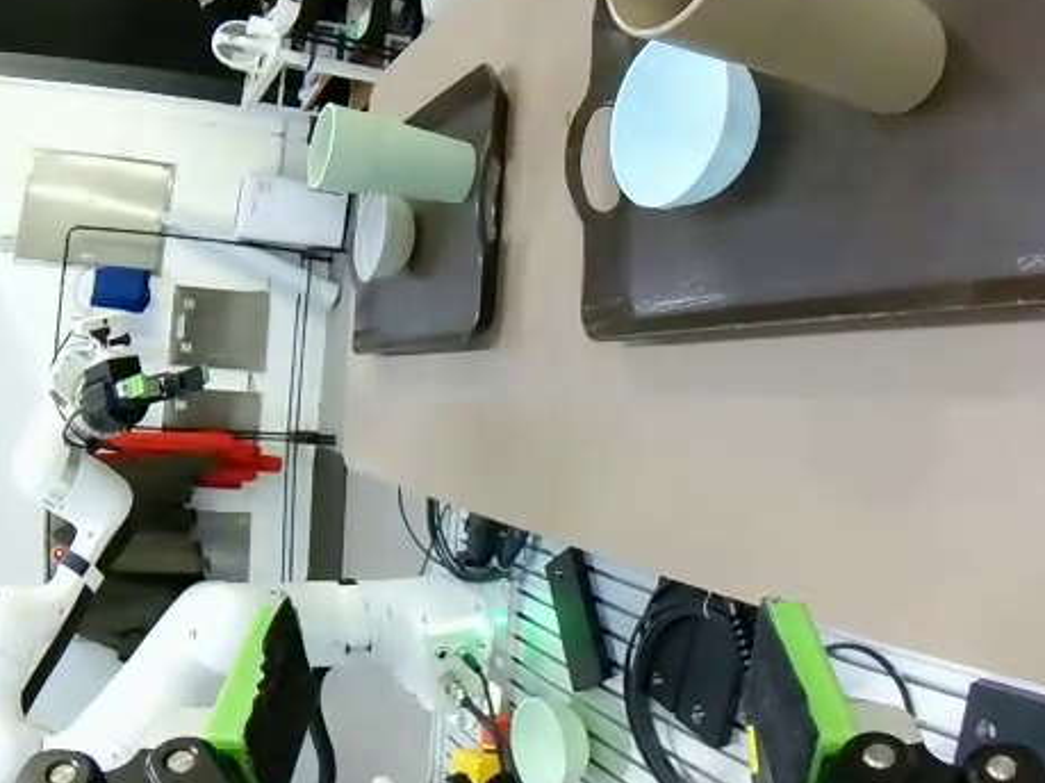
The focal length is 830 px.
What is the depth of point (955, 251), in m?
0.35
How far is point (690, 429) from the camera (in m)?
0.53
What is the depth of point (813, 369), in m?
0.44
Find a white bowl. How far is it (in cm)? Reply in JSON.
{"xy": [686, 105], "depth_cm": 45.6}
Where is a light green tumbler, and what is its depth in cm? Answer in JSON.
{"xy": [363, 151], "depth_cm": 76.1}
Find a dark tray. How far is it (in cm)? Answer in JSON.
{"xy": [966, 201], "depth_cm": 34.8}
